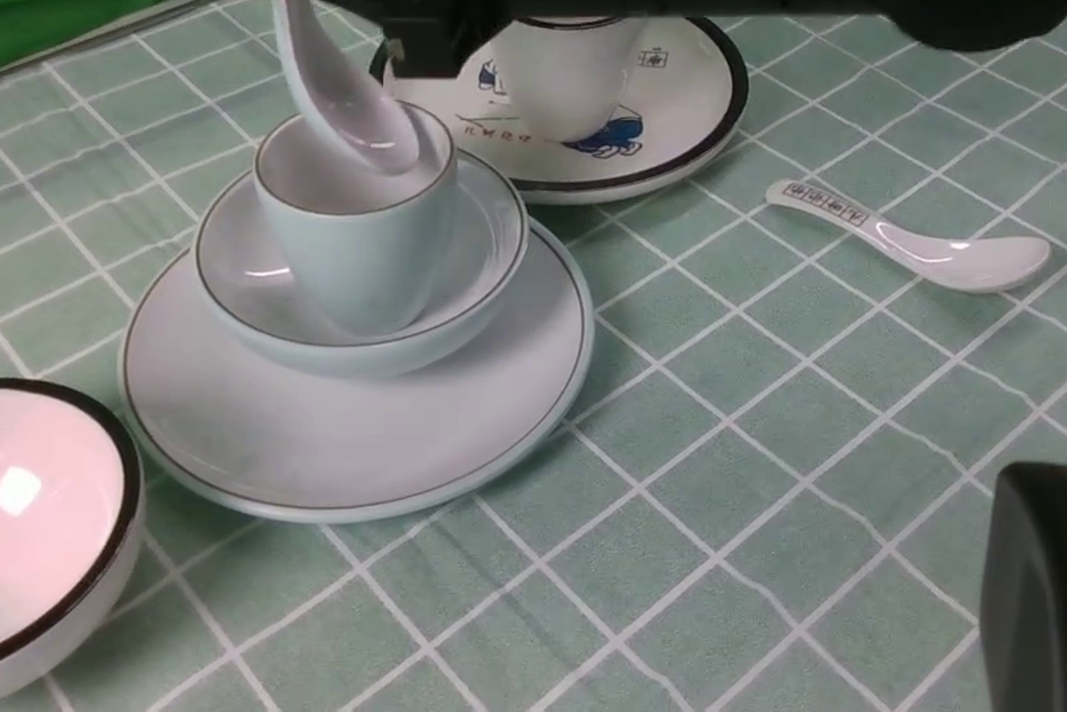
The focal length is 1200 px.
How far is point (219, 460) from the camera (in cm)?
43.1
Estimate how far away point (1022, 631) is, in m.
0.105
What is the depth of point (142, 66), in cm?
63.4
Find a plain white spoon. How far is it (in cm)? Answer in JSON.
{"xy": [988, 266], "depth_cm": 51.7}
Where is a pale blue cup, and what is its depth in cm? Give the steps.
Position in the image: (359, 222)
Opposite edges: (273, 233), (455, 211)
Apparent size = sqrt((455 - 273)^2 + (233 - 211)^2) = 183 px
Physical size ≈ 6.5 cm
Depth = focal length * physical size / apparent size = 1200 * 6.5 / 183 = 42.6 cm
